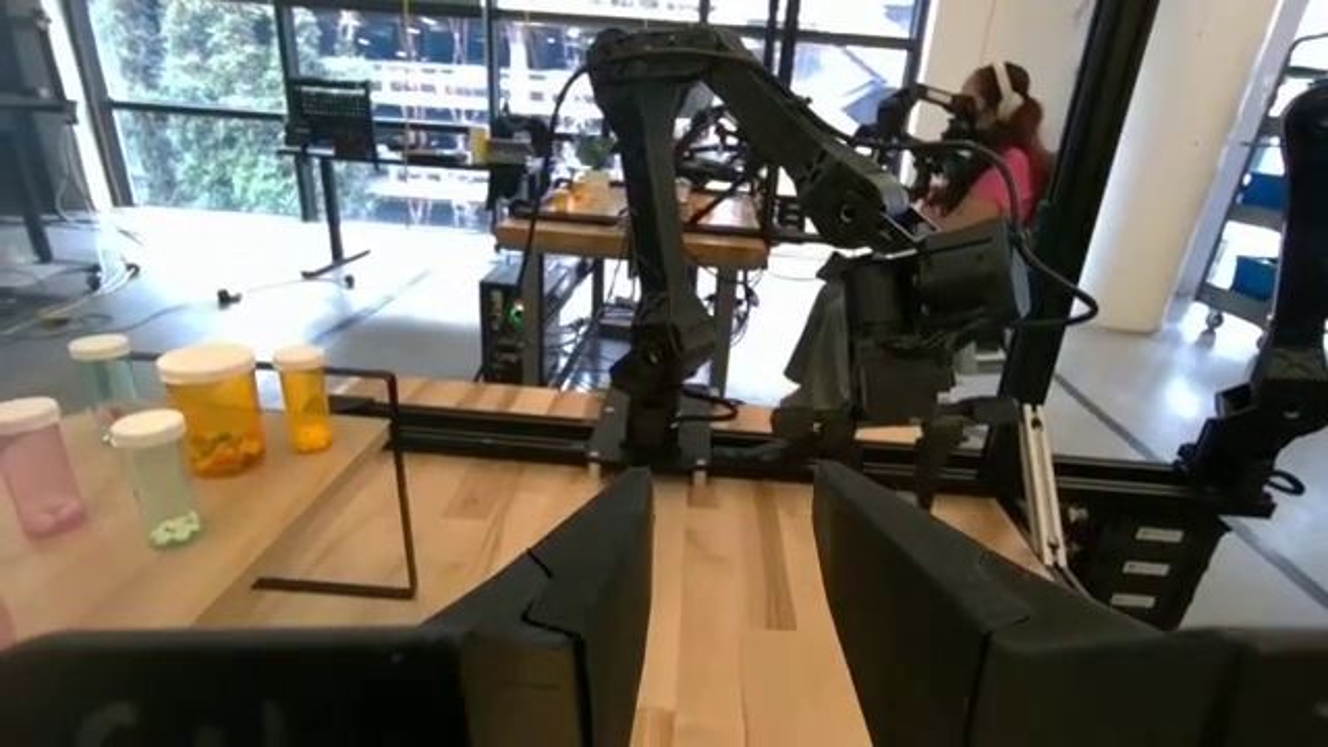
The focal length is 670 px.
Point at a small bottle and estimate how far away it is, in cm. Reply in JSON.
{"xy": [44, 494], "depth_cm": 31.3}
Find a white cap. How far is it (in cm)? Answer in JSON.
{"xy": [200, 364], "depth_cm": 35.5}
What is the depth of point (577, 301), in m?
2.996
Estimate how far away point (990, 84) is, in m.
2.015
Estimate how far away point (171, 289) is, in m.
3.539
